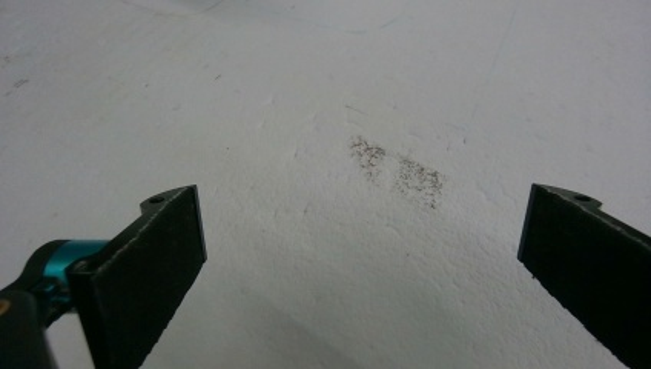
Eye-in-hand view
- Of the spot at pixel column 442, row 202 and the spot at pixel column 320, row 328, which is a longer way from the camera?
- the spot at pixel column 442, row 202
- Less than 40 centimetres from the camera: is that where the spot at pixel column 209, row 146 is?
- yep
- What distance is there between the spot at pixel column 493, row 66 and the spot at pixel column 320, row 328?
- about 18.2 centimetres
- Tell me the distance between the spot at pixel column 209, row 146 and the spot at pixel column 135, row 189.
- about 4.1 centimetres
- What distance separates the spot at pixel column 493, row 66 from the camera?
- about 20.3 centimetres
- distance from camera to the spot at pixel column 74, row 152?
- about 17.8 centimetres
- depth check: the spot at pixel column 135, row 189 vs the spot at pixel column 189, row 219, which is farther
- the spot at pixel column 135, row 189
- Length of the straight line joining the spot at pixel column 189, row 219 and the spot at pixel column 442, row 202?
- about 11.2 centimetres
